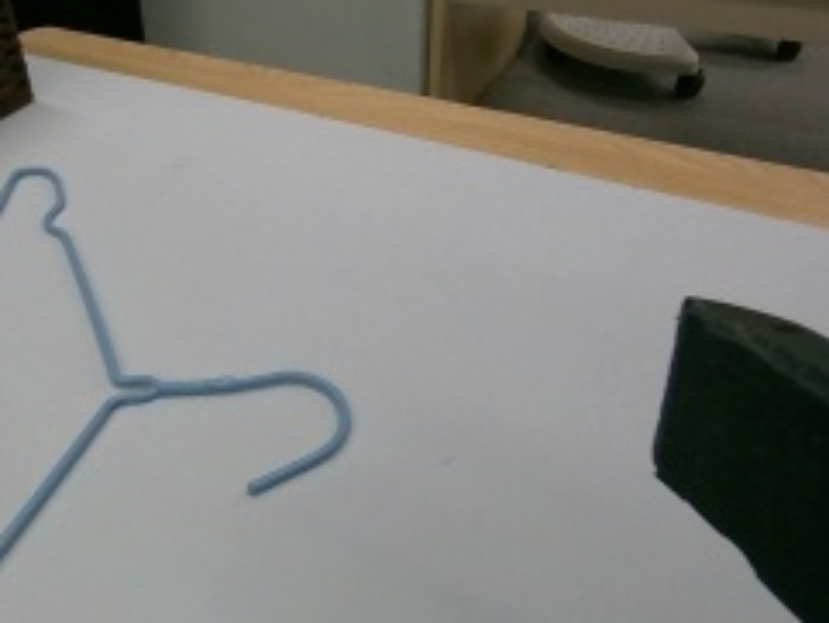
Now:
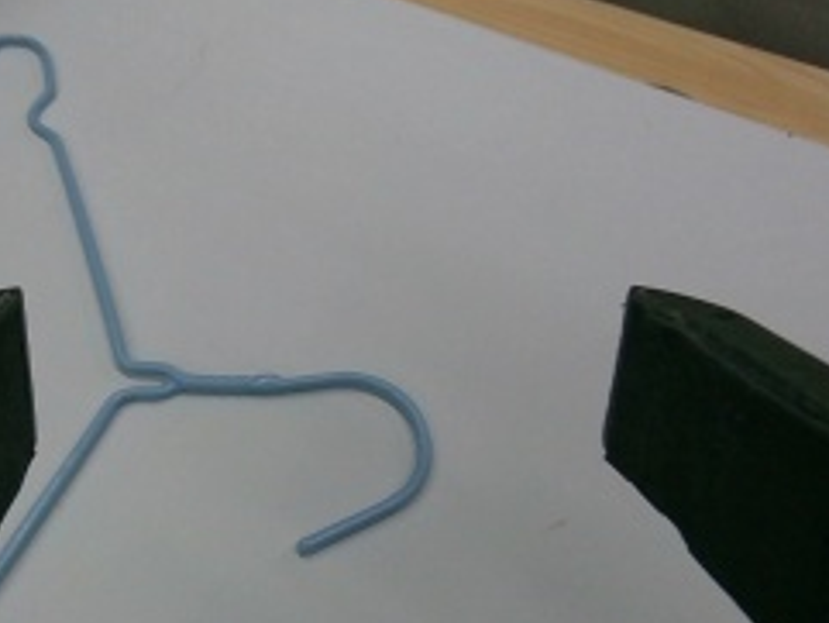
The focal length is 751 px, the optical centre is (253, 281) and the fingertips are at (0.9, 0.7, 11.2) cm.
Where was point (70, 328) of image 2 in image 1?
[75, 361]
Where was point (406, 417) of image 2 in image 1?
[331, 398]
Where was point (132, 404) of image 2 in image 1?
[123, 406]
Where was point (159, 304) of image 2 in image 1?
[146, 337]
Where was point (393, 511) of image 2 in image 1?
[322, 459]
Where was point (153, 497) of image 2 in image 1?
[137, 467]
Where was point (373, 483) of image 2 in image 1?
[305, 441]
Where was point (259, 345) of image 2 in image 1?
[221, 359]
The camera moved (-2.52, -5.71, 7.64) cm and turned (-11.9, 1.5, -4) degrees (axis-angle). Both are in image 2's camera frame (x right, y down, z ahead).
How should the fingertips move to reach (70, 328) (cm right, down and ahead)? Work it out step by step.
Same point in image 1: (75, 361)
Lens distortion: small
Corrected for the turn = (75, 361) rotated by (11.9, -1.5, 4) degrees = (54, 191)
Parallax in y = 191 − 328 = -137 px
Pixels from centre = 191 − 281 = -90 px
Depth = (focal length × move down − pixels from centre × move ahead) ÷ parallax = (751 × (-5.71) − (-90) × 7.64) ÷ (-137) = (-4288.21 − (-687.6)) ÷ (-137) = -3600.61 ÷ (-137) = 26.3 cm
Right of the camera = (x − centre x) × depth ÷ focal length = (70 − 253) × 26.3 ÷ 751 = -6.4 cm
Down from the camera = (y − centre y) × depth ÷ focal length = (328 − 281) × 26.3 ÷ 751 = 1.6 cm
Offset = (right, down, depth) − fingertips = (-6.4, 1.6, 26.3) − (0.9, 0.7, 11.2) = (-7.3, 0.9, 15.1) cm
Between the fingers? no
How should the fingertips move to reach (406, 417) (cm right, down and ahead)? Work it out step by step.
Same point in image 1: (331, 398)
Lens distortion: small
Corrected for the turn = (331, 398) rotated by (11.9, -1.5, 4) degrees = (308, 245)
Parallax in y = 245 − 417 = -172 px
Pixels from centre = 245 − 281 = -36 px
Depth = (focal length × move down − pixels from centre × move ahead) ÷ parallax = (751 × (-5.71) − (-36) × 7.64) ÷ (-172) = (-4288.21 − (-275.04)) ÷ (-172) = -4013.17 ÷ (-172) = 23.3 cm
Right of the camera = (x − centre x) × depth ÷ focal length = (406 − 253) × 23.3 ÷ 751 = 4.7 cm
Down from the camera = (y − centre y) × depth ÷ focal length = (417 − 281) × 23.3 ÷ 751 = 4.2 cm
Offset = (right, down, depth) − fingertips = (4.7, 4.2, 23.3) − (0.9, 0.7, 11.2) = (3.8, 3.5, 12.1) cm
Between the fingers? no
